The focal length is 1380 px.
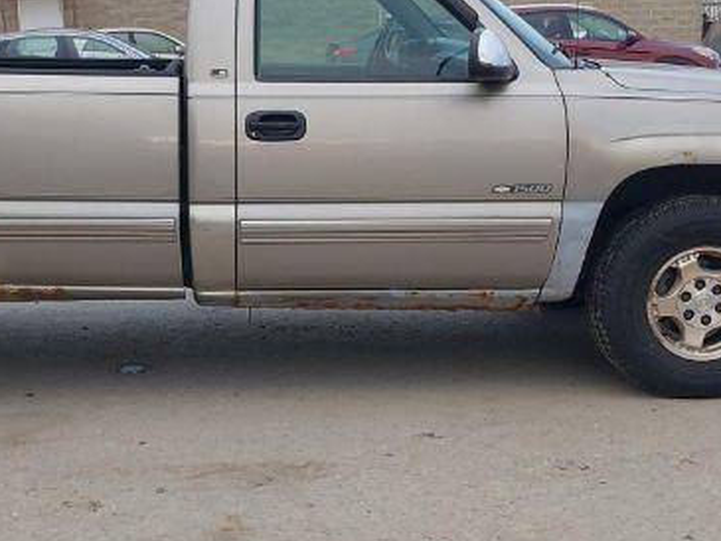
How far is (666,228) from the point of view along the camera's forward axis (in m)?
5.73

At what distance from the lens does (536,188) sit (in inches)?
222

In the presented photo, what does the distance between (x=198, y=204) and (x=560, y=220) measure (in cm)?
146

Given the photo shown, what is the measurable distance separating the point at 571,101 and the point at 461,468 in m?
1.60

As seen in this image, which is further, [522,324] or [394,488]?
[522,324]

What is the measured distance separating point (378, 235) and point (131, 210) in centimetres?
99

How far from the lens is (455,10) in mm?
5665

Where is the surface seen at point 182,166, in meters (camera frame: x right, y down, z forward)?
(-0.71, -0.41, 5.45)

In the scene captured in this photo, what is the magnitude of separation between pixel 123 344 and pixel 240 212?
1596 millimetres

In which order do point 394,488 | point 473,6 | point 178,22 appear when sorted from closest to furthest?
1. point 394,488
2. point 473,6
3. point 178,22

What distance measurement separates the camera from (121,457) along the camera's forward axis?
16.8 feet

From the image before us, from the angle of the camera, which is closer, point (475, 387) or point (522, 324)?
point (475, 387)

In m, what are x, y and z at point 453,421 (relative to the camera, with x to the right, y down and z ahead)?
(0.36, 0.60, 5.59)

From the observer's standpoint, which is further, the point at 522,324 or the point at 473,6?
the point at 522,324

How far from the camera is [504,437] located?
17.7 ft

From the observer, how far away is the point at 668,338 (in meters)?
5.90

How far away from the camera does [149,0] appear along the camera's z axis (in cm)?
2649

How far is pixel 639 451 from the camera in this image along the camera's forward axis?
17.3ft

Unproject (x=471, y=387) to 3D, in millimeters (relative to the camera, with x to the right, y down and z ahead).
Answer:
(470, 504, 6071)

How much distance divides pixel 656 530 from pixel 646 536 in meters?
0.07

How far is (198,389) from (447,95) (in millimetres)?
1671

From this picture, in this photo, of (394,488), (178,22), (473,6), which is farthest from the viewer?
(178,22)

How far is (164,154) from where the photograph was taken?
541cm
